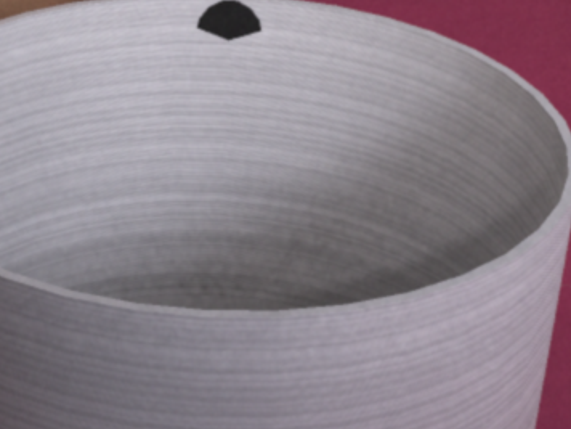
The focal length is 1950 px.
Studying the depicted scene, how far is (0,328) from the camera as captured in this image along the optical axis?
0.481 m

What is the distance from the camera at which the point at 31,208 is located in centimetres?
64.4

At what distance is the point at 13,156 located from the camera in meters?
0.630

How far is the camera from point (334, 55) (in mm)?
637

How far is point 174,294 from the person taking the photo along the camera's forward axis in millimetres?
684

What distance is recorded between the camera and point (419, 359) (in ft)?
1.596

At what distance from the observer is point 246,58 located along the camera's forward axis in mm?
644

